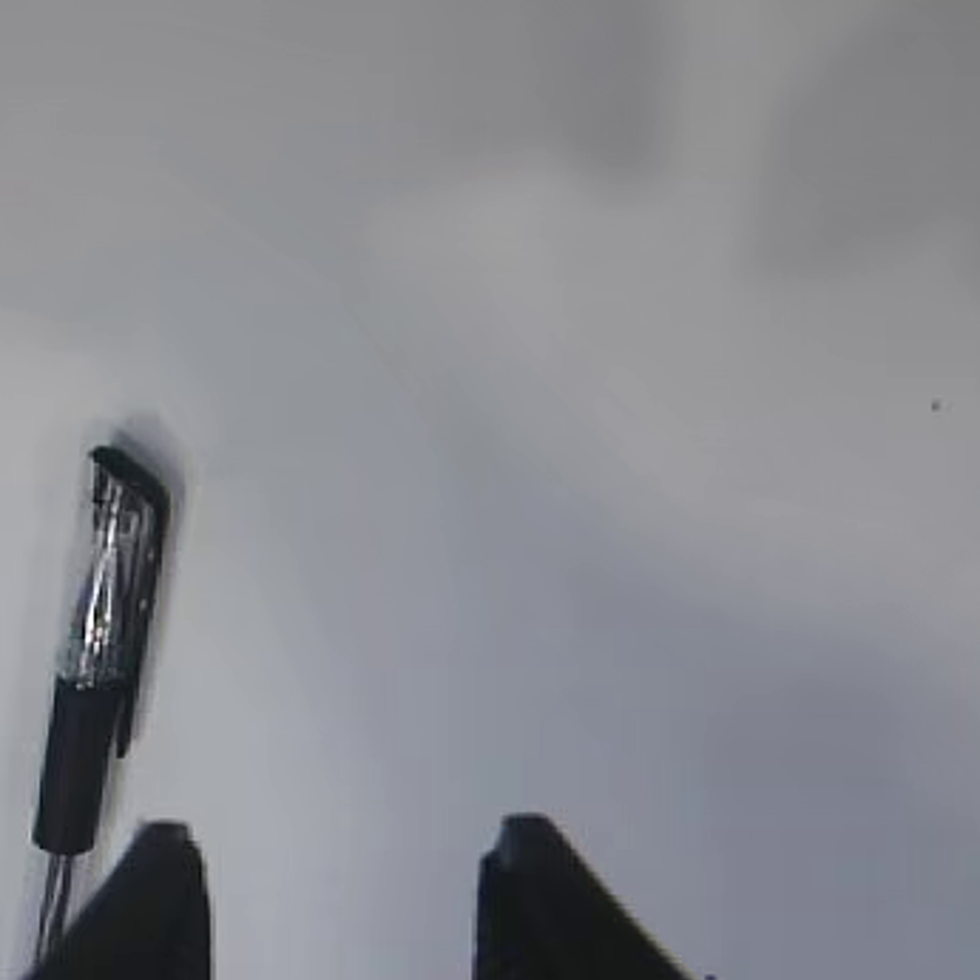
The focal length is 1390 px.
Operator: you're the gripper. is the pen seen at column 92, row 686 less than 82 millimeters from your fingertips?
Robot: Nope
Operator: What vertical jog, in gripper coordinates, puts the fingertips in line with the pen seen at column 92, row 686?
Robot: 34 millimeters down
